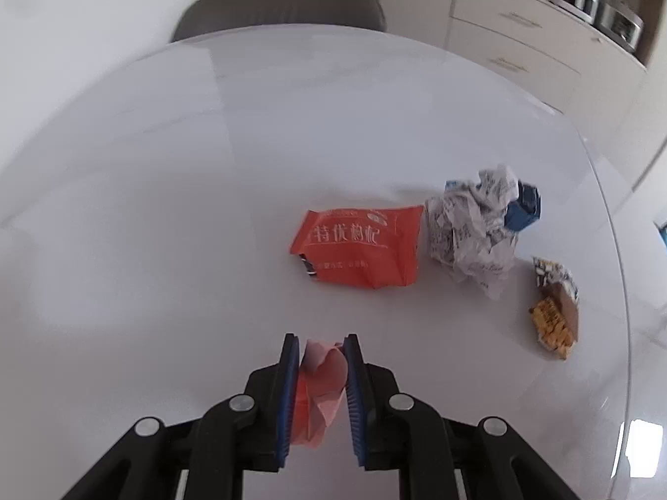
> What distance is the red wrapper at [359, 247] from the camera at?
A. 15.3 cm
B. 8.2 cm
A.
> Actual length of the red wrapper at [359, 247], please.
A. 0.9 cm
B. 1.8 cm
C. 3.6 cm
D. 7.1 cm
D.
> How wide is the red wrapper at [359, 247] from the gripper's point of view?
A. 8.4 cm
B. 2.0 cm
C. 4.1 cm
C.
